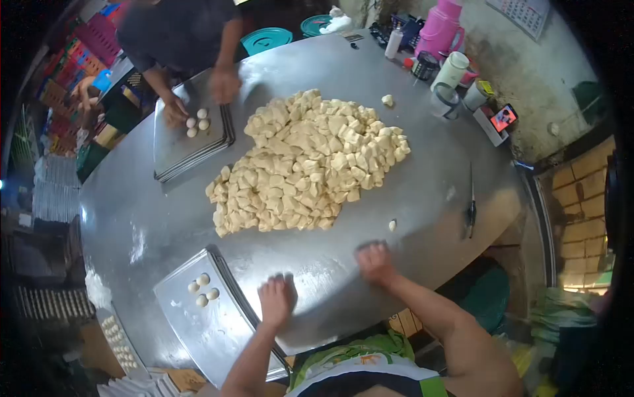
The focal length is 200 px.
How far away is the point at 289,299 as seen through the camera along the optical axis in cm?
51.0

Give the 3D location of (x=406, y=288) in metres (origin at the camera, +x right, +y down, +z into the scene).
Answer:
(0.244, 0.224, 0.446)

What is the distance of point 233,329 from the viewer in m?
0.503

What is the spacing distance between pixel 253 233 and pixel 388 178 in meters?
0.446

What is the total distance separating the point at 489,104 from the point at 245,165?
1057mm

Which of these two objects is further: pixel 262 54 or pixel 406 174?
pixel 262 54

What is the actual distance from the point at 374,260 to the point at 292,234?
245 mm

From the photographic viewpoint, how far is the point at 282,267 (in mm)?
570

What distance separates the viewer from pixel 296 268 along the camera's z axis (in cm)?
56.5

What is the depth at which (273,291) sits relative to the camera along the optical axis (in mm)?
507

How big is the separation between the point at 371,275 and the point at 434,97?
2.166 ft

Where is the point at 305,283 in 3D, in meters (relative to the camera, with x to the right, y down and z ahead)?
(-0.015, 0.234, 0.552)

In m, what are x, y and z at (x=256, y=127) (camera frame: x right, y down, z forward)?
(-0.176, -0.239, 0.609)

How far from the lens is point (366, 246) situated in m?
0.548

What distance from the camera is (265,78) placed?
0.697m

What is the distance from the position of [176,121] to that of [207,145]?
0.200m

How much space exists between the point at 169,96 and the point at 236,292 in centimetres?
80.8

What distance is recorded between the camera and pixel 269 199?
1.806 ft

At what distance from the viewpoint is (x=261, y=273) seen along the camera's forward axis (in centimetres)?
56.9
